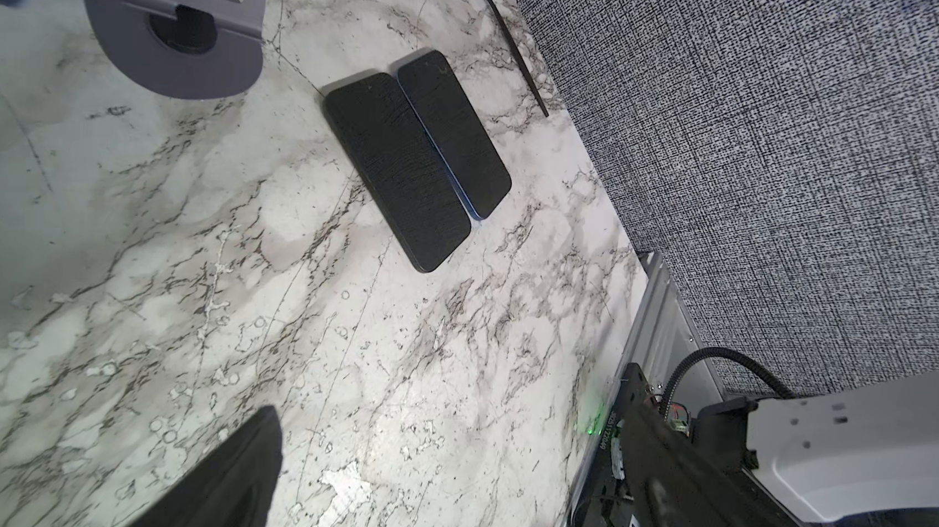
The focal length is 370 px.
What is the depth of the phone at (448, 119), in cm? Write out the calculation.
True span ≈ 14.5 cm
Endpoints: (416, 59), (495, 206)
Span in the image = √((495 - 416)² + (206 - 59)²) = 167 px
Distance from the camera = focal length · true span / span in the image = 370 · 14.5 / 167 = 32.1 cm
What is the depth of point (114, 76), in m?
0.195
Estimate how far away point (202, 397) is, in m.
0.189
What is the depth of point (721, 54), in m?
0.452
